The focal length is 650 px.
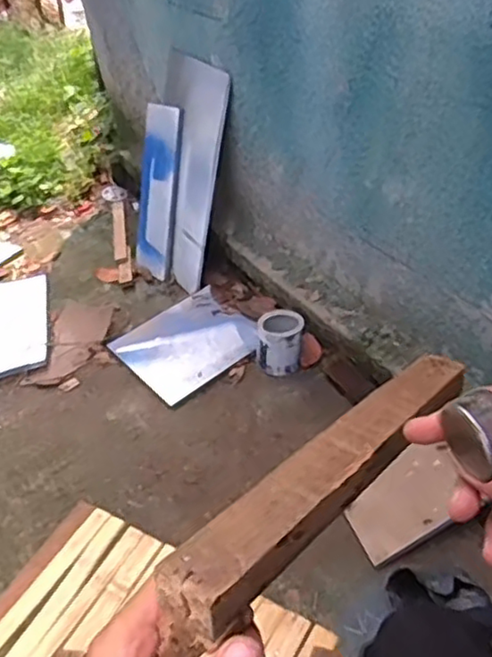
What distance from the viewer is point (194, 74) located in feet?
5.63

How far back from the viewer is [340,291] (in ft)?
5.40

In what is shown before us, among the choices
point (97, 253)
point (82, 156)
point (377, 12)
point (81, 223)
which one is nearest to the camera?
point (377, 12)

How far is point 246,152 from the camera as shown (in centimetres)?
172.7

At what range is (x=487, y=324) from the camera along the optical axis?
1260mm

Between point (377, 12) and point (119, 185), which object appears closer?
point (377, 12)

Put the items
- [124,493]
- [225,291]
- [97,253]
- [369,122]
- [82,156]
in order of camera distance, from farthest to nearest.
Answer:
[82,156]
[97,253]
[225,291]
[124,493]
[369,122]

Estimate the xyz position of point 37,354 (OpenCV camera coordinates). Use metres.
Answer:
(-0.567, 0.069, 1.784)

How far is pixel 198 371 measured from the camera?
1.69 m

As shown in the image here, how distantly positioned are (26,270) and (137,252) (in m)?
0.38

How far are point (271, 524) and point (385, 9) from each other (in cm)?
100.1

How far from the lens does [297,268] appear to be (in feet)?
5.75

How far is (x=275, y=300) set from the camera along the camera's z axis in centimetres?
179.2

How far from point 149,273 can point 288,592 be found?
1106mm

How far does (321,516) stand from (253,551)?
45mm

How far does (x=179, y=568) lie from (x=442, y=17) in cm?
95.0

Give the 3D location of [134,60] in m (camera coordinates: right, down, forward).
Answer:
(-0.358, -0.860, 2.059)

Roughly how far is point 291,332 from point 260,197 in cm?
42.8

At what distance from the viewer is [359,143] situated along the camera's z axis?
1303 millimetres

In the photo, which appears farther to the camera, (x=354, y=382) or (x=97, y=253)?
(x=97, y=253)

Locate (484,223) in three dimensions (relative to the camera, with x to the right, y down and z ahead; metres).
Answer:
(0.419, -0.185, 1.135)

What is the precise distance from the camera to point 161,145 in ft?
6.10

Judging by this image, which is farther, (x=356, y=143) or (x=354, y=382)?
(x=354, y=382)
